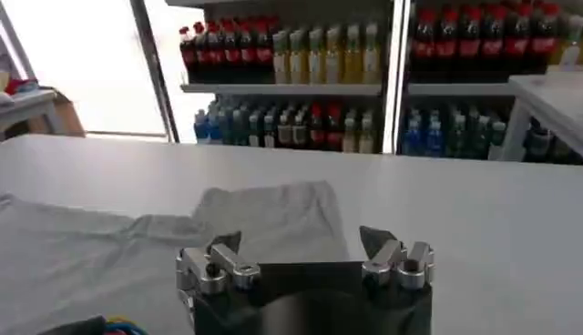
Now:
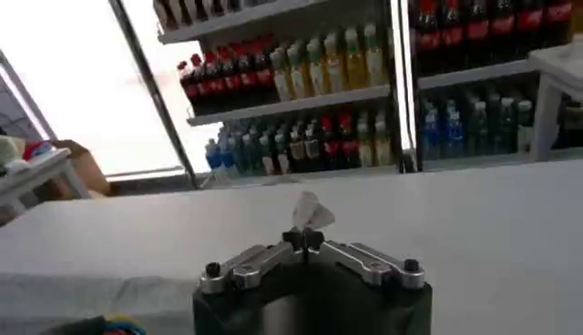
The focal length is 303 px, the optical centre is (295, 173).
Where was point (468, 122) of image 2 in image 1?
[448, 133]
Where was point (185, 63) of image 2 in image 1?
[187, 28]
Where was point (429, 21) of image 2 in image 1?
[426, 32]
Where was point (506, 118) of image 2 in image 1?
[480, 135]
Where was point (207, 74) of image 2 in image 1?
[208, 43]
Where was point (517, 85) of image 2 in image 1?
[495, 106]
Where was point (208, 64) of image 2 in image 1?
[210, 33]
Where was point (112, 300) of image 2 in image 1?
[95, 223]
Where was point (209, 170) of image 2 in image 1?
[194, 140]
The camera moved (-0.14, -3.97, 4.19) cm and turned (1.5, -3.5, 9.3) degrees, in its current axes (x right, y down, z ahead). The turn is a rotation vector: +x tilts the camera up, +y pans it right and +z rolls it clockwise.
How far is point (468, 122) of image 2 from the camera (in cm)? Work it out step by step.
In image 1: (448, 133)
Lens distortion: small
With the camera's turn undone = (448, 133) rotated by (-1.5, 3.5, -9.3) degrees = (463, 113)
Parallax in y = 113 - 122 = -9 px, too small to triangulate
Depth ~ 107.0 cm
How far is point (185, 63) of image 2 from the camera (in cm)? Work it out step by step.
In image 1: (187, 28)
Lens distortion: small
With the camera's turn undone = (187, 28) rotated by (-1.5, 3.5, -9.3) degrees = (188, 58)
Parallax in y = 58 - 63 = -5 px, too small to triangulate
Depth ~ 132.0 cm
